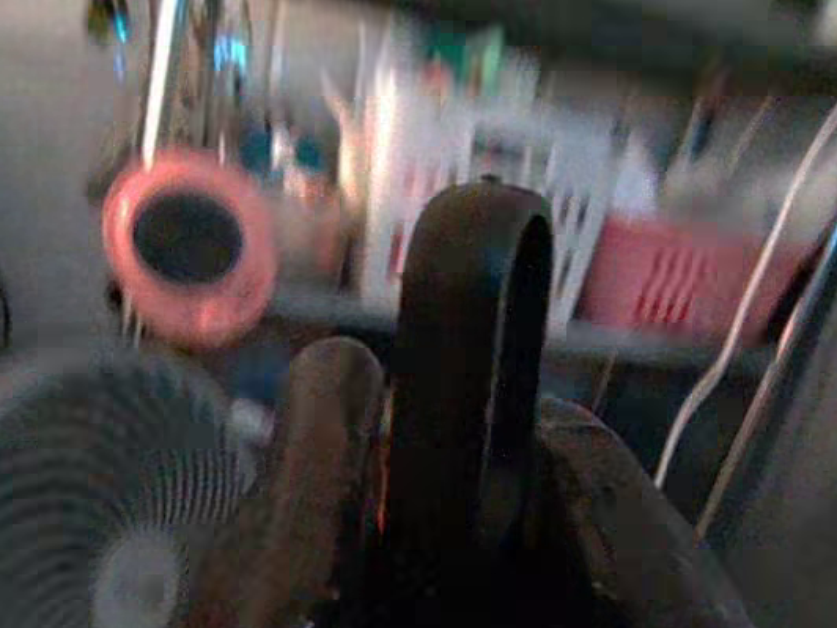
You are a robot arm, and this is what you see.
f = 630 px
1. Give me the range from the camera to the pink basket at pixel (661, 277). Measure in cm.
67.6 cm
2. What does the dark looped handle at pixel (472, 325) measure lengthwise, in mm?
40 mm
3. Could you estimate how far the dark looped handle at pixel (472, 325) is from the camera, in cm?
6.3 cm
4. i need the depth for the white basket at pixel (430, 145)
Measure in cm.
52.4 cm
